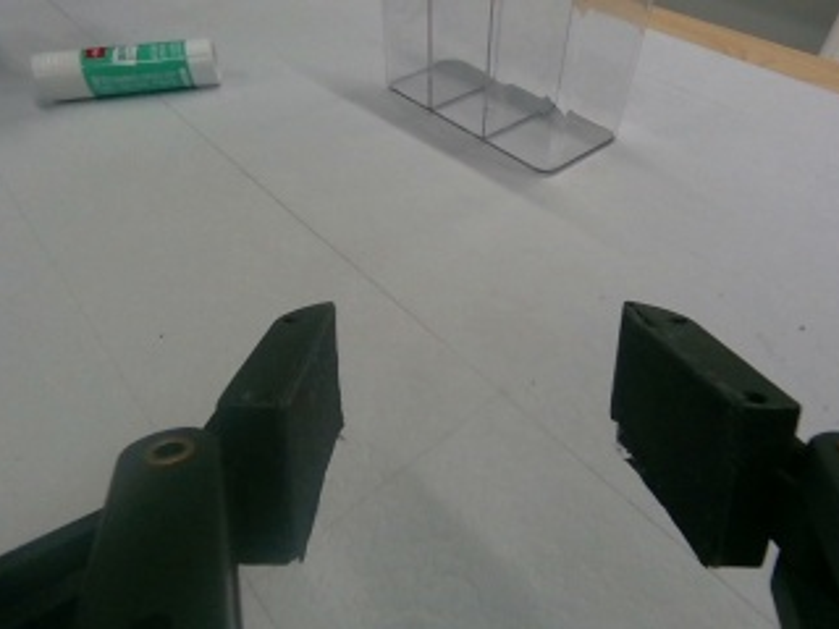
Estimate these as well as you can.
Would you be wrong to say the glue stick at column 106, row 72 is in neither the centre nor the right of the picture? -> No.
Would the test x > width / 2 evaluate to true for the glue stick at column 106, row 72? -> No.
